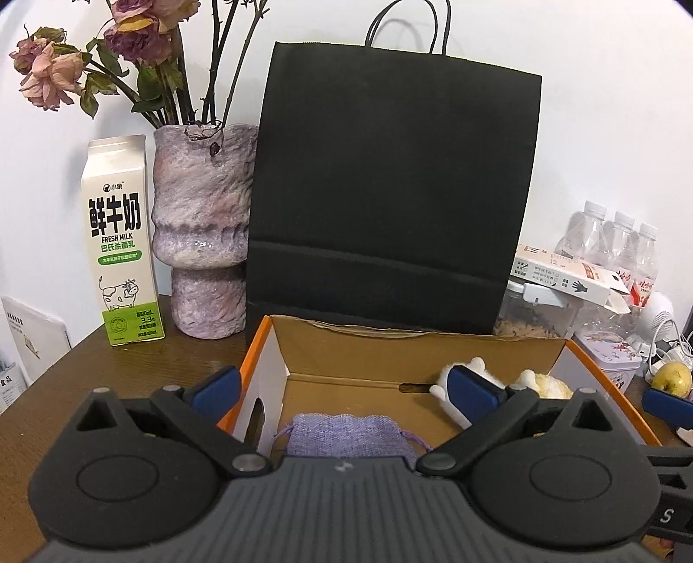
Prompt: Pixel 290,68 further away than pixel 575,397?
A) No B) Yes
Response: B)

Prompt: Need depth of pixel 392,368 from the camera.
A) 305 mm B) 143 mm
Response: A)

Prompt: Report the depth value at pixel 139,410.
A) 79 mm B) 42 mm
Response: A)

